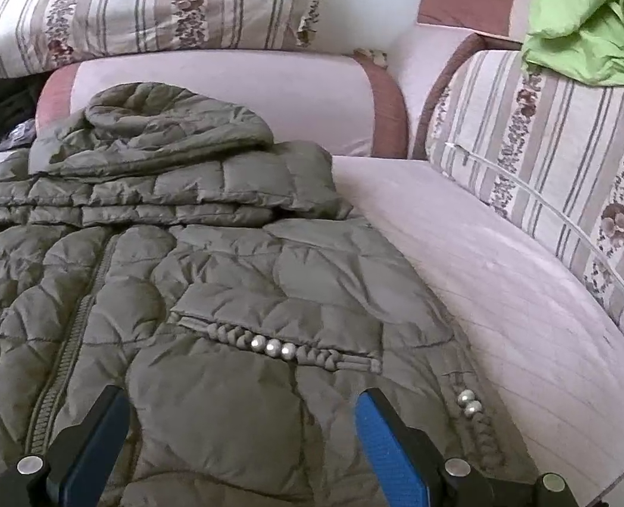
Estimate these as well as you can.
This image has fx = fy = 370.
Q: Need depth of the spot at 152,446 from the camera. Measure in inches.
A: about 5.6in
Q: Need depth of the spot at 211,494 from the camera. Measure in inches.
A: about 5.1in
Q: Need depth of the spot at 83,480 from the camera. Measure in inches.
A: about 2.2in
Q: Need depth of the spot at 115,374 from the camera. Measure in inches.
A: about 6.8in
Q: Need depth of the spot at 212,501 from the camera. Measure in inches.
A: about 5.0in
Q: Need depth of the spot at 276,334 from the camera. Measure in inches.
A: about 8.9in
